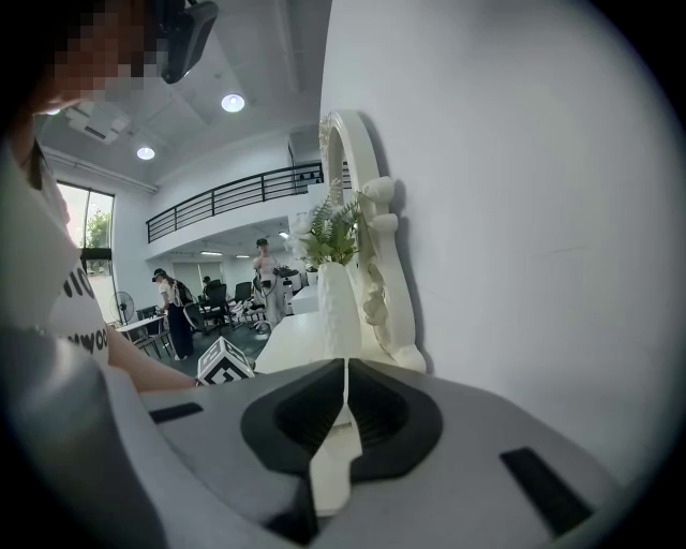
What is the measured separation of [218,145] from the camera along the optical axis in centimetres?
318.0

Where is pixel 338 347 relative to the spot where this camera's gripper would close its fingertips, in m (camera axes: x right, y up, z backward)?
(-0.009, -0.078, -0.175)

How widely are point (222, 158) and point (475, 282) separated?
5968 millimetres

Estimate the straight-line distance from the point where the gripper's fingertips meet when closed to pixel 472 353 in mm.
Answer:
159

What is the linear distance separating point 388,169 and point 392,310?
266 millimetres

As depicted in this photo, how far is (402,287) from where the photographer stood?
10.21 inches

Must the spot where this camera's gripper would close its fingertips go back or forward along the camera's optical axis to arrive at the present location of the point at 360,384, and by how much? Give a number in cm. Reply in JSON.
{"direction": "back", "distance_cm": 1.9}

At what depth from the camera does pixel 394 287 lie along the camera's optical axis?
0.854 ft

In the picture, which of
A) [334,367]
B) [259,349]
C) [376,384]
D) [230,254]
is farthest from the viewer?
[230,254]

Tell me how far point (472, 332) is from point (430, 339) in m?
0.09

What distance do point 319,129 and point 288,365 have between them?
2.874ft

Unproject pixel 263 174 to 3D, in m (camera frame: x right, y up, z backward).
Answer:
(-2.159, 2.618, -3.515)

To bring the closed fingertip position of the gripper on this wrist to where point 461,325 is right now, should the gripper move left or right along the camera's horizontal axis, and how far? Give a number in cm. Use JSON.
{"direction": "right", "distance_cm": 14.3}

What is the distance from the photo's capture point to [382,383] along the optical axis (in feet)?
0.23

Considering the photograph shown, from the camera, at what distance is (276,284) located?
7.811 feet

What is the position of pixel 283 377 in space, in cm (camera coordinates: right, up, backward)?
(-3.2, -5.2, -7.1)

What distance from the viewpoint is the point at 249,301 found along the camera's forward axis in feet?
9.98

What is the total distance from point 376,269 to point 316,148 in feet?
16.64

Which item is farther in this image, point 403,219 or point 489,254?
point 403,219

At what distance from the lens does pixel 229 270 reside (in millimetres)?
4753

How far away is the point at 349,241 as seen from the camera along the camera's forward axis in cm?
29.5

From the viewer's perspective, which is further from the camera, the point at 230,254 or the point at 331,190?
the point at 230,254

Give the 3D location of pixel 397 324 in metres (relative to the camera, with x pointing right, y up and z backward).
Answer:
(0.081, -0.079, -0.252)

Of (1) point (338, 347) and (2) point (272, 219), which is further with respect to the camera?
(2) point (272, 219)

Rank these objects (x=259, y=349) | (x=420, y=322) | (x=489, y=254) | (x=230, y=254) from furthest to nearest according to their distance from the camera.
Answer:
(x=230, y=254) > (x=259, y=349) > (x=420, y=322) > (x=489, y=254)

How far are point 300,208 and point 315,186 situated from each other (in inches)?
86.44

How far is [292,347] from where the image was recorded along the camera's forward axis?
595 millimetres
